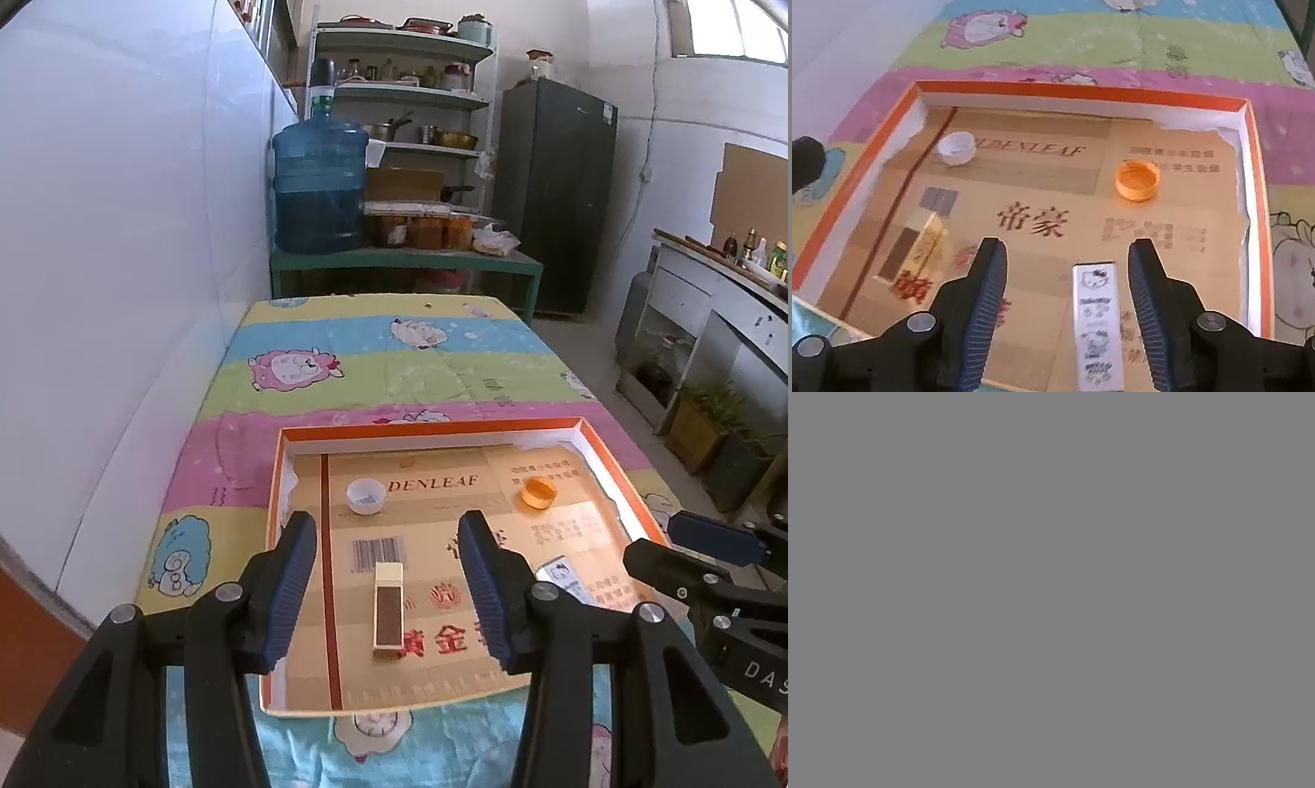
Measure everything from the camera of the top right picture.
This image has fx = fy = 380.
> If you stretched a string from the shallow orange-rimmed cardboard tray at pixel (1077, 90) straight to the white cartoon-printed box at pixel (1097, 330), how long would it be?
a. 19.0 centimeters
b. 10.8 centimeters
a
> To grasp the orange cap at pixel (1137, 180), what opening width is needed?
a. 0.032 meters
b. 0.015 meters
a
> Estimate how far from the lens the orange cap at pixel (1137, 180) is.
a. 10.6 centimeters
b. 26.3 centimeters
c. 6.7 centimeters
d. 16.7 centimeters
b
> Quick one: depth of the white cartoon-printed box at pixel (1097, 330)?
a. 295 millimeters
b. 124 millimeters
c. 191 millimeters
c
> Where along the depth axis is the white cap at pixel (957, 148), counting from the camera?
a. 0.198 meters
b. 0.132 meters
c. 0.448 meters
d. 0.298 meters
d
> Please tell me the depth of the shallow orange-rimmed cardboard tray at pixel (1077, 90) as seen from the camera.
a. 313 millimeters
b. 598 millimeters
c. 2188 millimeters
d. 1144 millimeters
a
